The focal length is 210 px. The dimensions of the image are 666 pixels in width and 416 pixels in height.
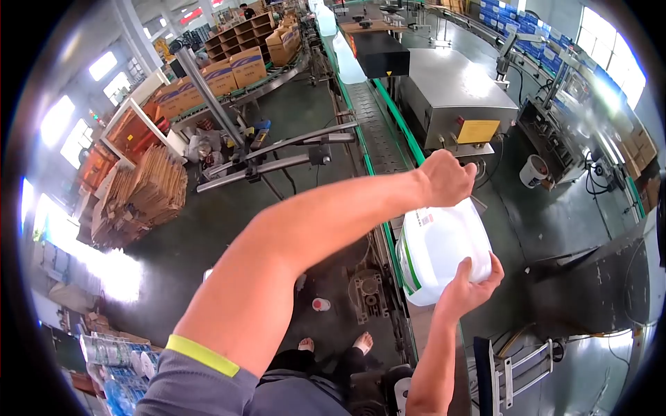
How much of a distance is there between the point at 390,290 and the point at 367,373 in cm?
28.2

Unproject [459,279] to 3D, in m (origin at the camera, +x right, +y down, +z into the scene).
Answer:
(0.174, 0.097, 0.298)

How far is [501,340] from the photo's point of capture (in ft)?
3.64

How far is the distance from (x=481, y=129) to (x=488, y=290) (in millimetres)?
790

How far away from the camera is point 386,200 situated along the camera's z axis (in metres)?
0.25

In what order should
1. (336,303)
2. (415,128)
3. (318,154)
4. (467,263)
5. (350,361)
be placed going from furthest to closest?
(336,303) → (350,361) → (415,128) → (318,154) → (467,263)

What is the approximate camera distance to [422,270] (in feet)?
1.30

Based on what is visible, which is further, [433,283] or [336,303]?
[336,303]

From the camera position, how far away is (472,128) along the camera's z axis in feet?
2.46

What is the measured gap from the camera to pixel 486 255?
0.985 feet

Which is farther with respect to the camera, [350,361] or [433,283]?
[350,361]

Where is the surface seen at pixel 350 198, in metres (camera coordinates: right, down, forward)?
(0.001, -0.021, 0.225)

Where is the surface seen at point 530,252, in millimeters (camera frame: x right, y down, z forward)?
(1743, 327, 1490)

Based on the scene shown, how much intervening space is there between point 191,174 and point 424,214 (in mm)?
3030

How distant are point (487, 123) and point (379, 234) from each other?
69.1 cm

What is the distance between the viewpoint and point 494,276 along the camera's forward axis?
289mm

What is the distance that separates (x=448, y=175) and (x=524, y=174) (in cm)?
226.7

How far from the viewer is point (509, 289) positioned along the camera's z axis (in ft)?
4.02

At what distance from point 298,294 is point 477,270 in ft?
4.76

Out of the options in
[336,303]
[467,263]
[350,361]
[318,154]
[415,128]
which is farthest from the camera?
[336,303]

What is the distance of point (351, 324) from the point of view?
1.39 metres

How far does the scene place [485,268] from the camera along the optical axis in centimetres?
29.3
